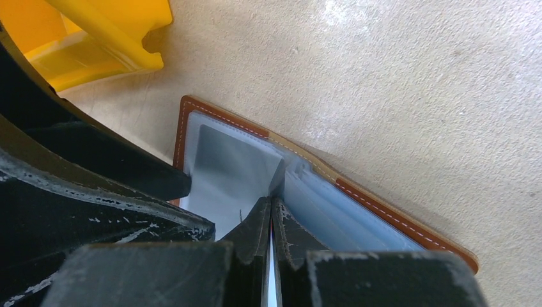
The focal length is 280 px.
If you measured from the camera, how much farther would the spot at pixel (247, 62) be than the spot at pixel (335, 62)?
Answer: 0.8 inches.
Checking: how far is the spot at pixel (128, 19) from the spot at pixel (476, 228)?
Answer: 6.7 inches.
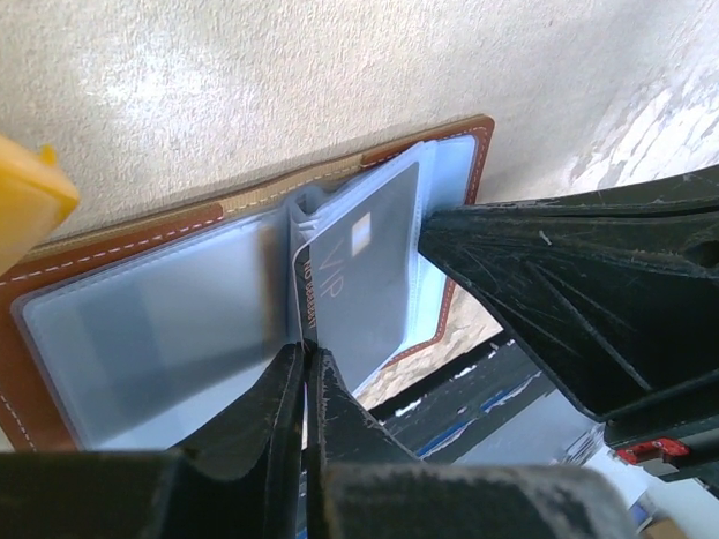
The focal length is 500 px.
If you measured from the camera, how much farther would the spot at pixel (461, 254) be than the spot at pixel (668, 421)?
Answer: 1.1 inches.
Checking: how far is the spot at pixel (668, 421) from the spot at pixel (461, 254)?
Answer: 2.9 inches.
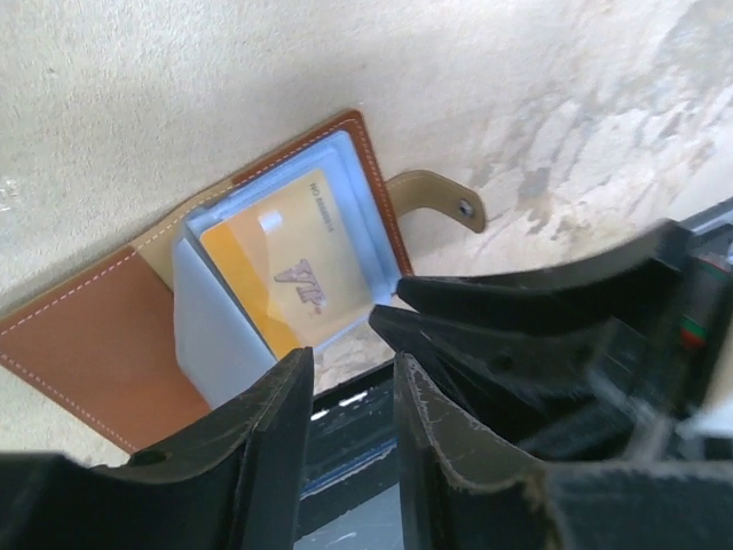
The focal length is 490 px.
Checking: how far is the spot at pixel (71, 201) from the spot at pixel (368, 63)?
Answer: 4.6 inches.
